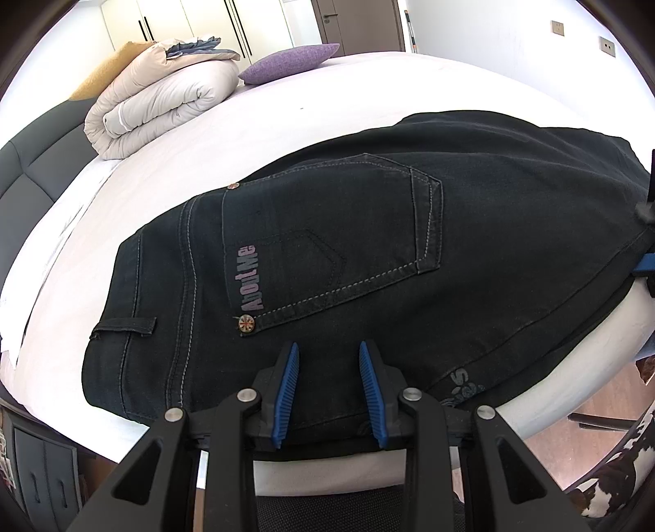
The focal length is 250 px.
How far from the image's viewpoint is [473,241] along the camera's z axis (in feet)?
0.406

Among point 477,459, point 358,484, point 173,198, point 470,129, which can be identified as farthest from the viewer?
point 173,198

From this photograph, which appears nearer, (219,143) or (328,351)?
(328,351)

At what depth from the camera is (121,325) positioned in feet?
0.476

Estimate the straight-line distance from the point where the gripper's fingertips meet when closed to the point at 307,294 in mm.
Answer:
31

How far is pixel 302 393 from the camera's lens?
0.381 ft

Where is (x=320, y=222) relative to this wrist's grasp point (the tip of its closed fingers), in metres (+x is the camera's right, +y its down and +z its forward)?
(-0.003, -0.069, 0.013)

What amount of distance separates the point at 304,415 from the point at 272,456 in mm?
32

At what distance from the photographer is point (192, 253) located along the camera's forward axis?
15.2 cm

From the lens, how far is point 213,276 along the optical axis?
0.147m

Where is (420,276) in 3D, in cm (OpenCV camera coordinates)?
(4.8, -0.4, 12.5)

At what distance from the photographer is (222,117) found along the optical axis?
0.548 meters

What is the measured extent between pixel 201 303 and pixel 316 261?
7.6 centimetres

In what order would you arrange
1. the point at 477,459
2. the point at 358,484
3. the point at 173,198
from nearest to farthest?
the point at 477,459
the point at 358,484
the point at 173,198

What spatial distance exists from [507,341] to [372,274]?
0.083 m

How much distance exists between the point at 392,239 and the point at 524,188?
0.114 meters

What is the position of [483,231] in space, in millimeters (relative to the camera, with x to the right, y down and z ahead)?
(89, -30, 124)

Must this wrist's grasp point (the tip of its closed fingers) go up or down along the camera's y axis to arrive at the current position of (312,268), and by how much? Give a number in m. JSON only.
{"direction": "up", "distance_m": 0.043}

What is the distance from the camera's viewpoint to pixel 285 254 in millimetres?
143

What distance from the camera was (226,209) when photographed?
0.159 m

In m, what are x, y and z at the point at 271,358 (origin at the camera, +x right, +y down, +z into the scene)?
(-0.028, 0.038, 0.125)

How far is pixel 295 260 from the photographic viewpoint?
5.54 inches

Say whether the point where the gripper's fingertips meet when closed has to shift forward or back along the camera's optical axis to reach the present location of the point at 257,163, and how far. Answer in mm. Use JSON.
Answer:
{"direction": "forward", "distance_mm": 177}

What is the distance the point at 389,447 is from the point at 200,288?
13.6cm

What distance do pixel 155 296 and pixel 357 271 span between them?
13.7cm

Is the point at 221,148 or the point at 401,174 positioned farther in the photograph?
the point at 221,148

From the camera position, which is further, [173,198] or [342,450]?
[173,198]
